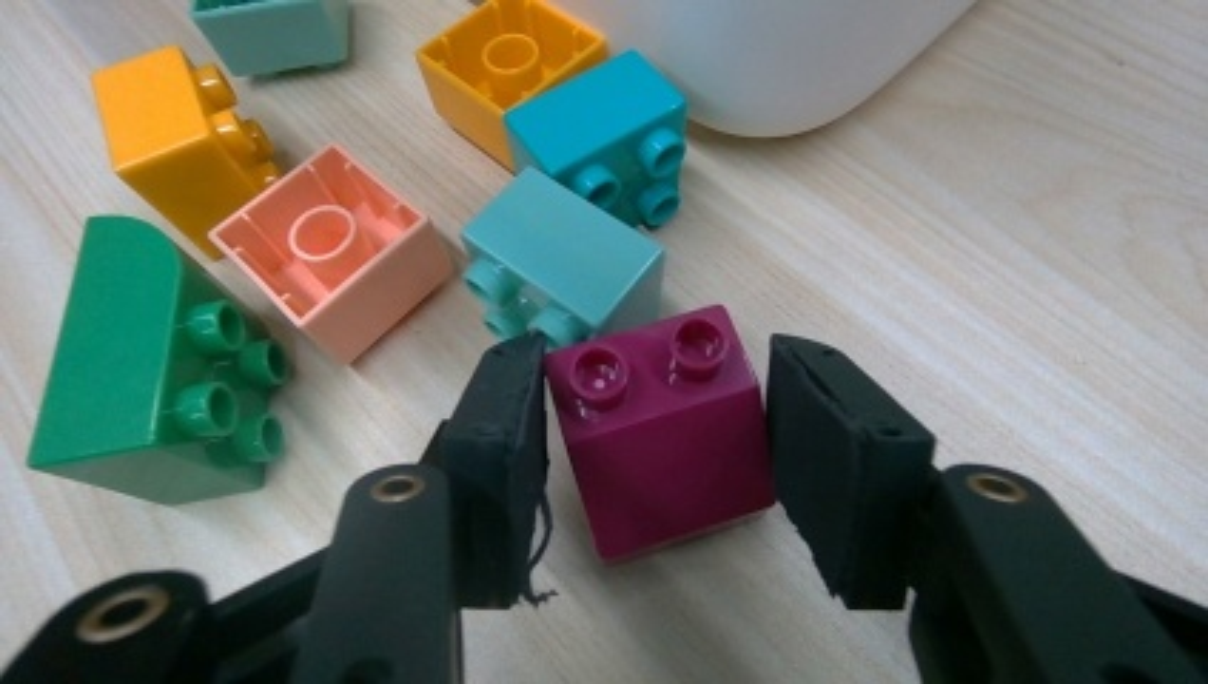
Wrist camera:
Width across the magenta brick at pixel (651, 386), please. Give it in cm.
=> 2.7 cm
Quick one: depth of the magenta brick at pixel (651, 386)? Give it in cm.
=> 8.5 cm
